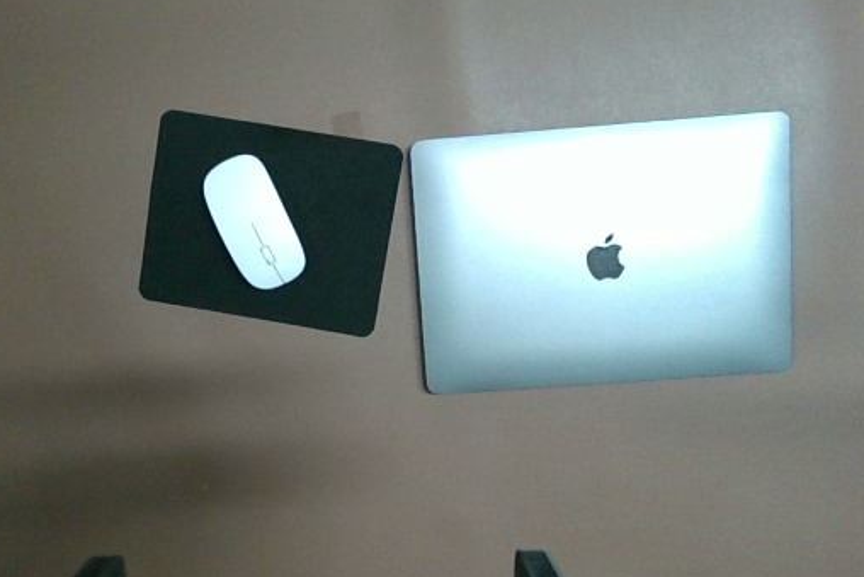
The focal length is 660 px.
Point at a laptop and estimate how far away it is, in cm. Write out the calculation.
Position in the image: (619, 252)
Edge pixels: (419, 266), (789, 241)
Apparent size = sqrt((789 - 419)^2 + (266 - 241)^2) = 371 px
Real size ≈ 30.0 cm
Distance from the camera = focal length * real size / apparent size = 660 * 30.0 / 371 = 53.4 cm
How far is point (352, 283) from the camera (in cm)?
55.6
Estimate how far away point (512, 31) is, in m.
0.528
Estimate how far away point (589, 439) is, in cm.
56.1
